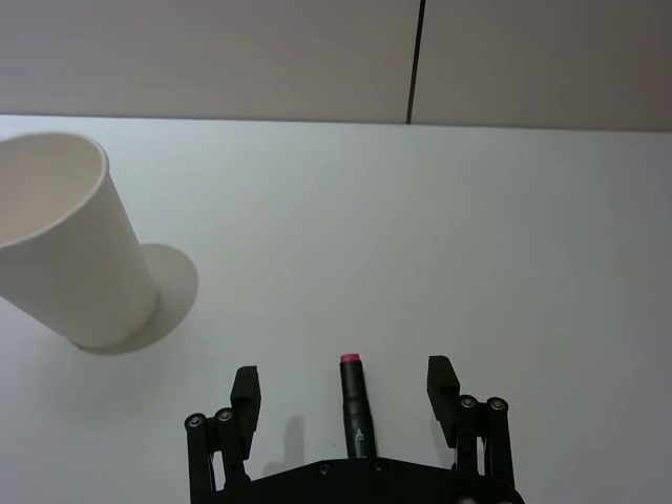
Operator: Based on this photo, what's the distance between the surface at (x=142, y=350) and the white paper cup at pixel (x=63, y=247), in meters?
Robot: 0.104 meters
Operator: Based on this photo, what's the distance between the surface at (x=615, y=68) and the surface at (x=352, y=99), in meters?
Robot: 0.235 meters
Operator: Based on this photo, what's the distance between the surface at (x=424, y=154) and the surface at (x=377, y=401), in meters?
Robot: 0.244 meters
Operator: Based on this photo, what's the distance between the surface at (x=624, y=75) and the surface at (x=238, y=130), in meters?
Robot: 0.366 meters
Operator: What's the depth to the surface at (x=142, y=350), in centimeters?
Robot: 27.8 centimeters
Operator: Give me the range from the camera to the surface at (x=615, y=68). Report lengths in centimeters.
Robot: 36.0 centimeters
